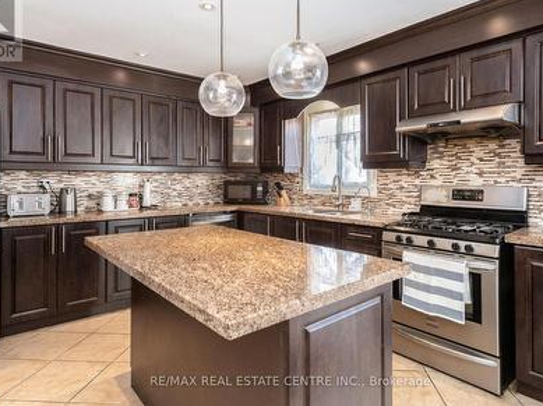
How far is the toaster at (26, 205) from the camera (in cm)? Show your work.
Opposite edges: (6, 206), (50, 204)
Real size ~ 39.2 cm
Size in pixels = sqrt((50 - 6)**2 + (206 - 204)**2) = 44 px
Focal length ~ 360 px
Distance from the camera = focal length * real size / size in pixels = 360 * 39.2 / 44 = 320.7 cm
